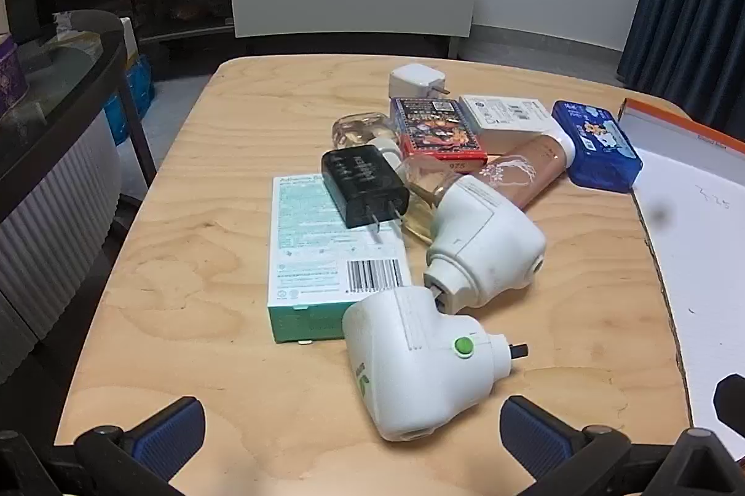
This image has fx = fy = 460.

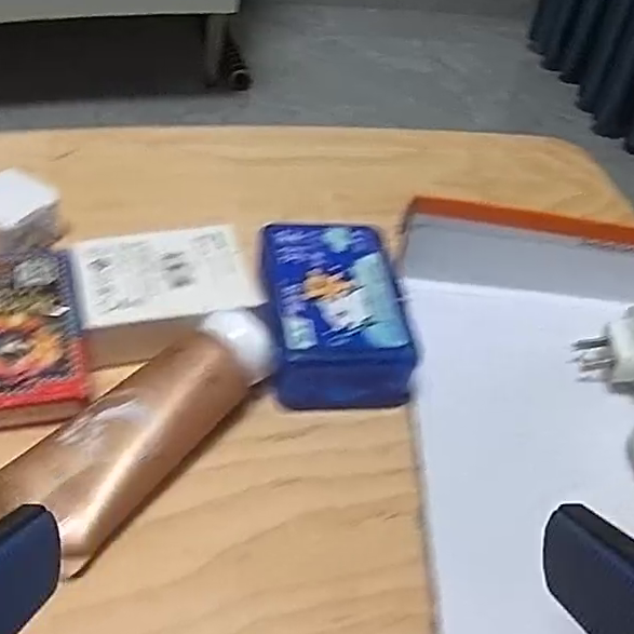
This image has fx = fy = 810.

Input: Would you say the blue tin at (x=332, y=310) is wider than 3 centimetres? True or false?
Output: True.
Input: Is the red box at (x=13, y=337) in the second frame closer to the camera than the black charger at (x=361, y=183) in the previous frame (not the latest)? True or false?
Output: False.
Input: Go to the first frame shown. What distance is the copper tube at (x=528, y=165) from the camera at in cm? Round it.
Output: Approximately 29 centimetres.
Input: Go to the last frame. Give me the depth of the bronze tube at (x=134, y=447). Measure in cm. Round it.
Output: Approximately 29 centimetres.
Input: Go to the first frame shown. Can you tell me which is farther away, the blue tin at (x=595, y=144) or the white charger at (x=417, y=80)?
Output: The white charger.
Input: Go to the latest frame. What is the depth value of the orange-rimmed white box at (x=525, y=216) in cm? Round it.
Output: Approximately 38 centimetres.
